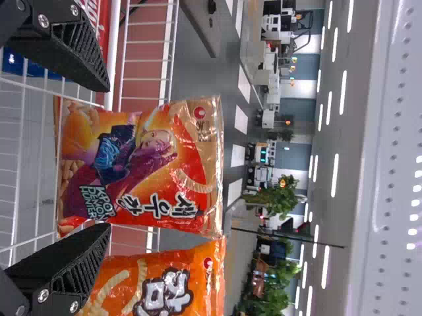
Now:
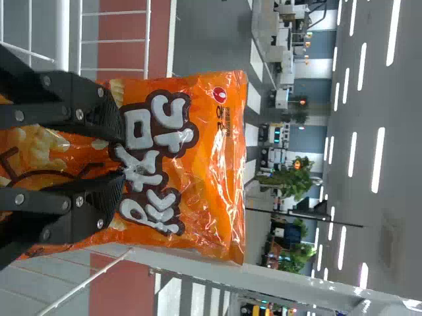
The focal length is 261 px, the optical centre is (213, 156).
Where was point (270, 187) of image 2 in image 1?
[256, 205]
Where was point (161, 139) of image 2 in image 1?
[169, 302]
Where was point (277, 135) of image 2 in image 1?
[264, 154]
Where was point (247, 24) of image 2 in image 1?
[235, 50]
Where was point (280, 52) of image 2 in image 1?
[267, 75]
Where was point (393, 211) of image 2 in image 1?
hidden
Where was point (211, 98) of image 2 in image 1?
[200, 269]
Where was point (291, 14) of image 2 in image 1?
[277, 40]
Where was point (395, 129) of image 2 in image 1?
hidden
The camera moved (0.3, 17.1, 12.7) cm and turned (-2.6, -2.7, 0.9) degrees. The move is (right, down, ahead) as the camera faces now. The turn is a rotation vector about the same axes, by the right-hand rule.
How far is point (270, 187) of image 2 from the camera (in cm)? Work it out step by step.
In image 1: (256, 205)
Lens distortion: small
Corrected for the turn = (256, 205) rotated by (2.6, 2.7, -0.9) degrees = (269, 192)
Parallax in y = 192 − 187 = 5 px, too small to triangulate
Depth ≈ 750.6 cm
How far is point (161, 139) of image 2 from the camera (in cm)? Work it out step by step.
In image 1: (169, 302)
Lens distortion: small
Corrected for the turn = (169, 302) rotated by (2.6, 2.7, -0.9) degrees = (185, 286)
Parallax in y = 286 − 139 = 147 px
Pixels from centre = 286 − 156 = 130 px
Depth = (focal length × move down − pixels from centre × move ahead) / parallax = (261 × 17.1 − 130 × 12.7) / 147 = (4463.1 − 1651) / 147 = 2812.1 / 147 = 19.1 cm
